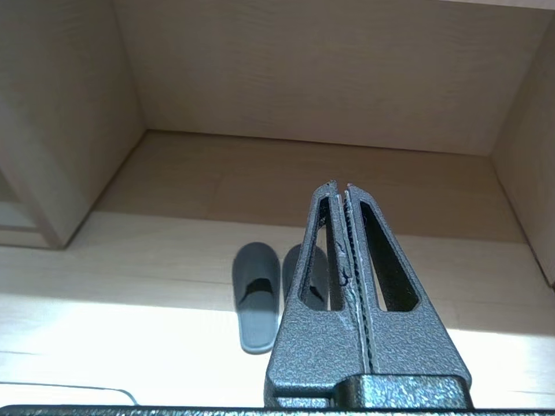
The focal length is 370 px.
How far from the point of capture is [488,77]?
3.319 feet

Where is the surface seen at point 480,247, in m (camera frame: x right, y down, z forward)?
(0.526, 0.102, 0.916)

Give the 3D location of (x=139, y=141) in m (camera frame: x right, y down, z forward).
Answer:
(-0.445, -0.216, 1.254)

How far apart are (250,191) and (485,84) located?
2.453 ft

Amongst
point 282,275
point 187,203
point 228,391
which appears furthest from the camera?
point 187,203

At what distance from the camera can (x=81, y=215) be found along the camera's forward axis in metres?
0.99

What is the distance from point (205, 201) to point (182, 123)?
359 millimetres

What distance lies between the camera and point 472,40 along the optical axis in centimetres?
95.6

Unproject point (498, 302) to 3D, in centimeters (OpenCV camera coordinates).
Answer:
(50.6, 21.6, 80.4)

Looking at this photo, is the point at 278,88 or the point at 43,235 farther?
the point at 278,88

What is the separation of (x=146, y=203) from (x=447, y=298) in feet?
2.65

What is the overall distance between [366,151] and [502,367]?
2.414 feet

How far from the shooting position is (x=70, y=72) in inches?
35.27

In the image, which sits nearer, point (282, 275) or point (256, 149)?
point (282, 275)

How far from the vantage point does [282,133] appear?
1.24 meters

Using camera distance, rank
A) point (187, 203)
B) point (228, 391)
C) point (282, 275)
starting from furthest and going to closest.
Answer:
point (187, 203) > point (282, 275) > point (228, 391)

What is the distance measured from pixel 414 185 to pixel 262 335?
2.094 ft

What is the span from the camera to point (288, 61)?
1.08 m

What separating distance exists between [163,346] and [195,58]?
797 millimetres

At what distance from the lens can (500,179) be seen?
1.09 m

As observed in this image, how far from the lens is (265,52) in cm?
107.0

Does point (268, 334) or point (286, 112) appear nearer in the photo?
point (268, 334)

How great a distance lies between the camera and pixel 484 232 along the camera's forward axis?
950mm
